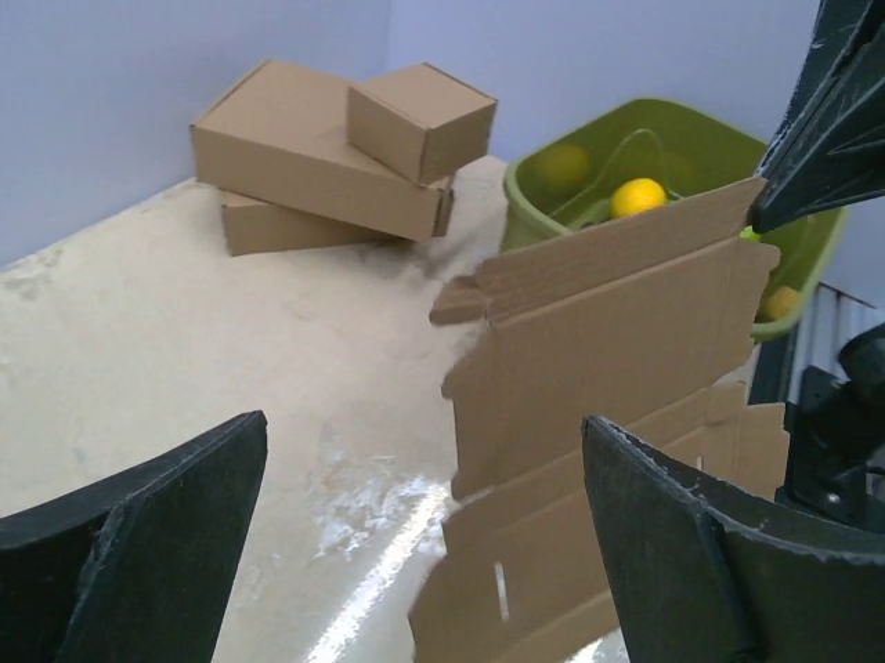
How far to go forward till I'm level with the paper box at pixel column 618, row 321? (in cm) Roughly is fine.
About 6 cm.
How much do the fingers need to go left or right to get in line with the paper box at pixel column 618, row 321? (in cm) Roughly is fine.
Right: 7 cm.
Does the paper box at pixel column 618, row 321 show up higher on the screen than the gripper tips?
Yes.
